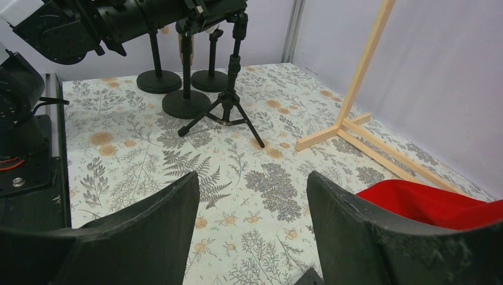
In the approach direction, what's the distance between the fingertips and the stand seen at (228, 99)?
30.6 centimeters
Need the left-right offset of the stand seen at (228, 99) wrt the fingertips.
Left: 5.0 centimeters
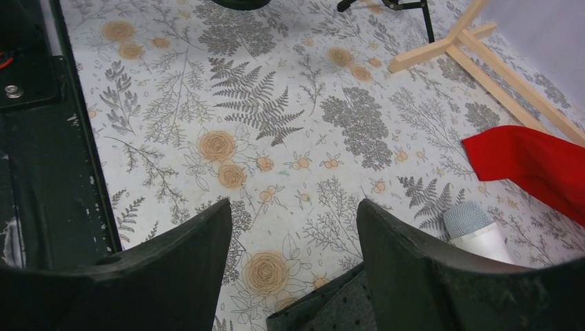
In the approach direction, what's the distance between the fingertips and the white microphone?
5.4 centimeters
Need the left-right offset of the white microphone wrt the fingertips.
Right: 17.9 centimeters
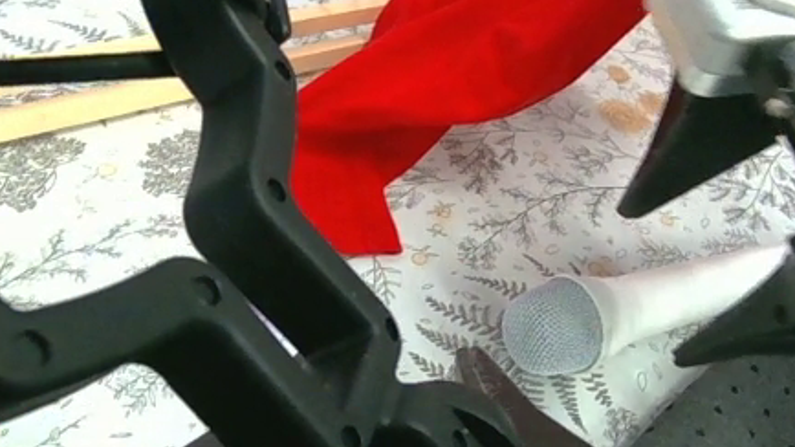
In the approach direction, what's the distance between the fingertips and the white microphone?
12.8 centimeters
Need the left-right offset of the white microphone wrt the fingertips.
Right: 7.8 centimeters
